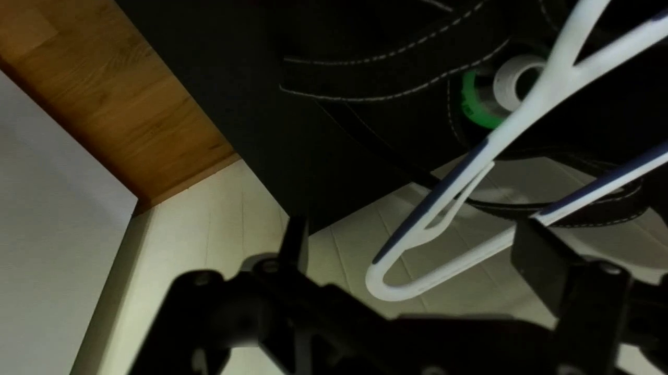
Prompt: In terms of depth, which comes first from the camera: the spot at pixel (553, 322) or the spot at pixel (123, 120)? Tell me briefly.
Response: The spot at pixel (553, 322), by the look of it.

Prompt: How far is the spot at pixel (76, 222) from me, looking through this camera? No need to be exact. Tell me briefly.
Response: Depth: 72 cm.

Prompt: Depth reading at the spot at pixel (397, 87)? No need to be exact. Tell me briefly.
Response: About 21 cm from the camera.

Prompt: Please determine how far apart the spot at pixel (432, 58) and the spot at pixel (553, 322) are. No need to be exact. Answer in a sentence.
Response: It's about 33 cm.

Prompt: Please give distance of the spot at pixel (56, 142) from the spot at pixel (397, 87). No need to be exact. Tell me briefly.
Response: 82 cm or so.

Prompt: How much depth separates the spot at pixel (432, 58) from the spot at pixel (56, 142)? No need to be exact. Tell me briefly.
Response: 58 cm, approximately.

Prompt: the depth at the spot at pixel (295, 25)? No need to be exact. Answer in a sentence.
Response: I'd estimate 42 cm.

